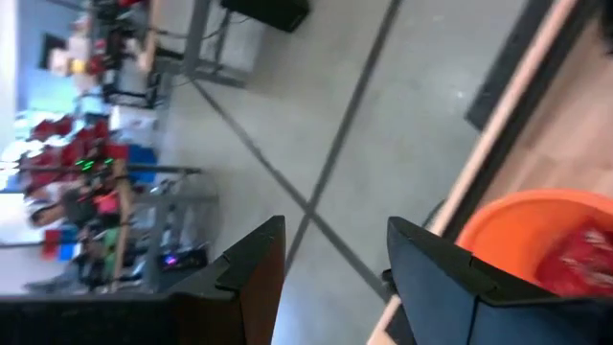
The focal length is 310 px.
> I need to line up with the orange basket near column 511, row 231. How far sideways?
203 mm right
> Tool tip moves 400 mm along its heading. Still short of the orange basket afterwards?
nope
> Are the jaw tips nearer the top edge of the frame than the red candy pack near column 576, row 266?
yep
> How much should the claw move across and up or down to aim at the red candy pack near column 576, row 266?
264 mm right, 141 mm down
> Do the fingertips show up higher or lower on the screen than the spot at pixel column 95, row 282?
higher
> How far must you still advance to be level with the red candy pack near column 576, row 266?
~170 mm
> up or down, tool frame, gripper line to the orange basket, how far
111 mm down
